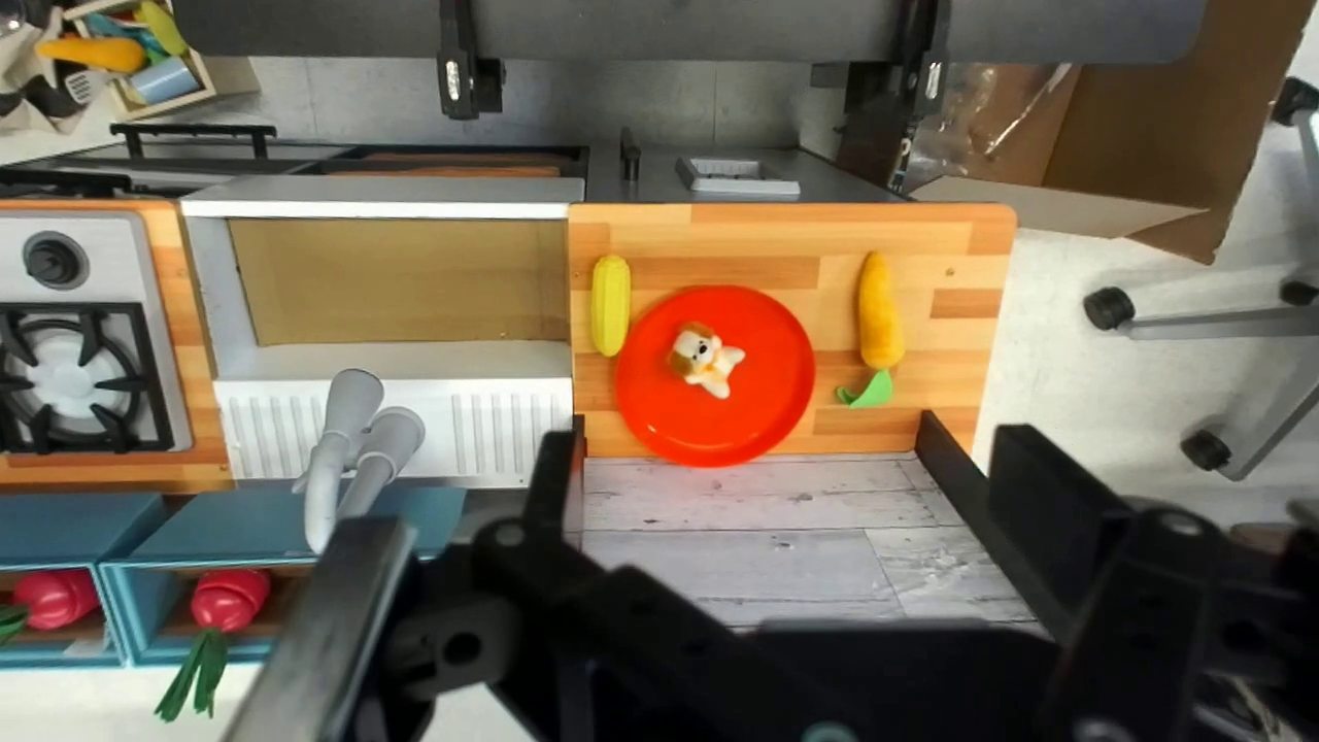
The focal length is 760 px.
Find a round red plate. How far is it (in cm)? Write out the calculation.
Location: (757, 406)
Edge pixels: (613, 376), (815, 376)
Apparent size = 815 − 613 = 202 px
Real size ≈ 17.7 cm
Distance = focal length × real size / apparent size = 760 × 17.7 / 202 = 66.6 cm
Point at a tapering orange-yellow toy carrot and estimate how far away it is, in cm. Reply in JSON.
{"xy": [879, 313], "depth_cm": 63.8}
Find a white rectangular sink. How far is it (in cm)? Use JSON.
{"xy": [381, 209], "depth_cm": 66.0}
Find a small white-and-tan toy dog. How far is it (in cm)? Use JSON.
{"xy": [706, 360], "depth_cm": 62.3}
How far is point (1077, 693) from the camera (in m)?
0.076
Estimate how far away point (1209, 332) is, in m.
1.232
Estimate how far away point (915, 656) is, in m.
0.092
